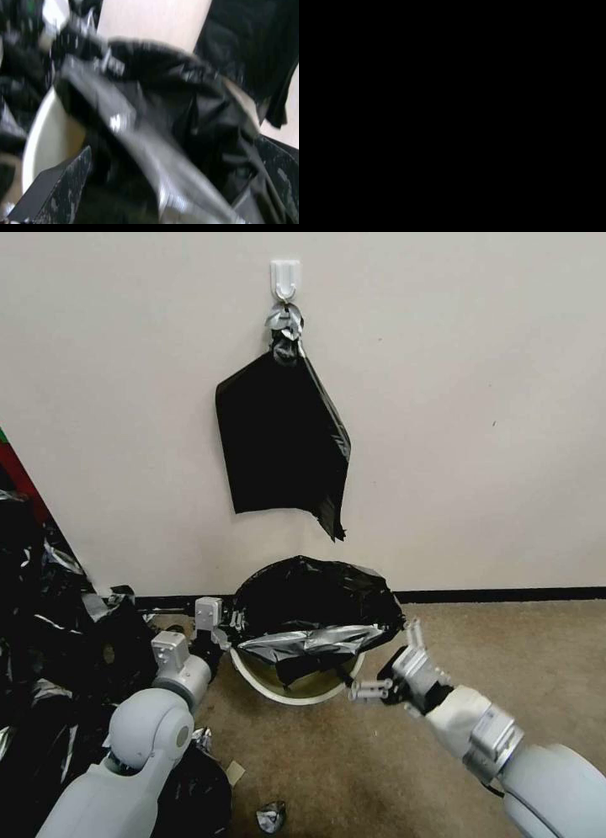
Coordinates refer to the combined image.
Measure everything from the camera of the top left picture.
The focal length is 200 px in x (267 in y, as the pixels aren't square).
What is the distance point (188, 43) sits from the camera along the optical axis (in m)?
0.56

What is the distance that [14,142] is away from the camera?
554 mm

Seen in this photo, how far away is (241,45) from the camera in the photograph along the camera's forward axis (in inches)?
17.43

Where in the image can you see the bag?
(157, 142)

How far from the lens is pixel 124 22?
0.74m

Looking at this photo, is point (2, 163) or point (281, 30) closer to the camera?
point (281, 30)

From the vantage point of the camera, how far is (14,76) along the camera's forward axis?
1.947 ft

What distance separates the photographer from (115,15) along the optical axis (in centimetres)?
76.3

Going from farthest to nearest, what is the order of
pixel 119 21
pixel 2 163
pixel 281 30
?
pixel 119 21, pixel 2 163, pixel 281 30

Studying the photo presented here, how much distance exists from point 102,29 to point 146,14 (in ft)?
0.80

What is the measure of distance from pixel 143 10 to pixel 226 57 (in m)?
0.32

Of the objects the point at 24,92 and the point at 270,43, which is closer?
the point at 270,43

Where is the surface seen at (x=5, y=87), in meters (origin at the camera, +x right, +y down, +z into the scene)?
(-0.384, -0.048, 0.558)

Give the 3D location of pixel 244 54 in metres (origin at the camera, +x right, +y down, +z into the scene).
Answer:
(0.208, -0.094, 0.440)

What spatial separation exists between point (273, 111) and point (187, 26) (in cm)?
32.0

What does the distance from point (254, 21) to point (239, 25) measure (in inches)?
1.16

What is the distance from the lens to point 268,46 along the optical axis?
401 mm

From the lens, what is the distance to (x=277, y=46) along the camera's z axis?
37.7cm
